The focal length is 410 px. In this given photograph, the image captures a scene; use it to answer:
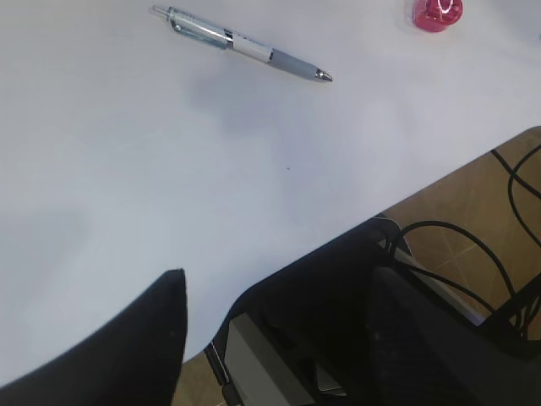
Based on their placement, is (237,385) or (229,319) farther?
(237,385)

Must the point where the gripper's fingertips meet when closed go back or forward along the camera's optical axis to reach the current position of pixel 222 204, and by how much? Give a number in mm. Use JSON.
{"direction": "forward", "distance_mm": 206}

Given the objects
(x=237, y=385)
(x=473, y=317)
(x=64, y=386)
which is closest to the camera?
(x=64, y=386)

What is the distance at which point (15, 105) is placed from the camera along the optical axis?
0.295m

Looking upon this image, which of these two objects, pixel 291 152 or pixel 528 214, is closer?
pixel 291 152

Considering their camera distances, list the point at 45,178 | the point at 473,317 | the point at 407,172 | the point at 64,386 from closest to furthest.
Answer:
the point at 64,386 → the point at 45,178 → the point at 407,172 → the point at 473,317

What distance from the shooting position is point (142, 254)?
311mm

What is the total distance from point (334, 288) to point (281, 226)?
0.410m

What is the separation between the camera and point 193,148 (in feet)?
1.061

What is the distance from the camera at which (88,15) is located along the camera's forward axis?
0.310 metres

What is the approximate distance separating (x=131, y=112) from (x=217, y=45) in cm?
8.5

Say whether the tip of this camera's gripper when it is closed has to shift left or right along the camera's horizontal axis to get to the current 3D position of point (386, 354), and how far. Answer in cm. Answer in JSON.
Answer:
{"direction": "right", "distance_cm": 2.7}

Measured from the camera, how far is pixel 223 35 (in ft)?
1.067

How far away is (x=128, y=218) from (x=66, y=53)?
0.128 m

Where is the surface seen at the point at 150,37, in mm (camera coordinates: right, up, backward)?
(-92, 116, -319)

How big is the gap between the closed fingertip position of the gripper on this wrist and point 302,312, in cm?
60.7

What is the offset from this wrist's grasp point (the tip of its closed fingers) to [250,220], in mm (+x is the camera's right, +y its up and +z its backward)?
(-19, 7, -211)

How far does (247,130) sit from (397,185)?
0.461 ft

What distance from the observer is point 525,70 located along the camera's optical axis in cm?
40.1

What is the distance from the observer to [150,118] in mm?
316

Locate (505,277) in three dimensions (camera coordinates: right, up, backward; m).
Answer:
(0.726, -0.273, -1.299)

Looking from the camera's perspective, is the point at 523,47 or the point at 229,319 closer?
the point at 229,319

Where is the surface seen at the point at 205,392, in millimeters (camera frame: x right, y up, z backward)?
(-170, -527, -1088)

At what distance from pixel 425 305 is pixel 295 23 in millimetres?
302

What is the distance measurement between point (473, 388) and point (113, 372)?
0.058 metres

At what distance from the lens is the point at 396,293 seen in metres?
0.100

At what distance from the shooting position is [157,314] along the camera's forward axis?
0.306 feet
